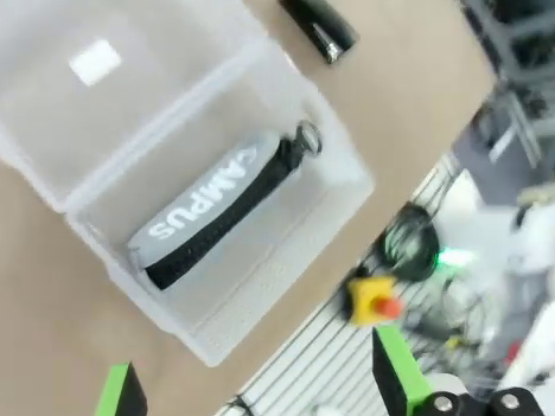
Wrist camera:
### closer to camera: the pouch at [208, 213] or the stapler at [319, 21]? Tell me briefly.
Going with the pouch.

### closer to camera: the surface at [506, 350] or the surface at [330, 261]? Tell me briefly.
Going with the surface at [330, 261].

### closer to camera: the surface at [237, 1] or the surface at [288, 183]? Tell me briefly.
Going with the surface at [237, 1].

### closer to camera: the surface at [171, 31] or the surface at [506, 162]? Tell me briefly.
Going with the surface at [171, 31].

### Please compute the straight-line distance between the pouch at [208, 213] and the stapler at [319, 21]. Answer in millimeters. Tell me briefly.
roughly 298 mm

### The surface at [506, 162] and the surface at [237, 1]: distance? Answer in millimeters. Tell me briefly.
Around 2345 mm.

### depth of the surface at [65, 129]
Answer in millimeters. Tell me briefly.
About 411 mm.

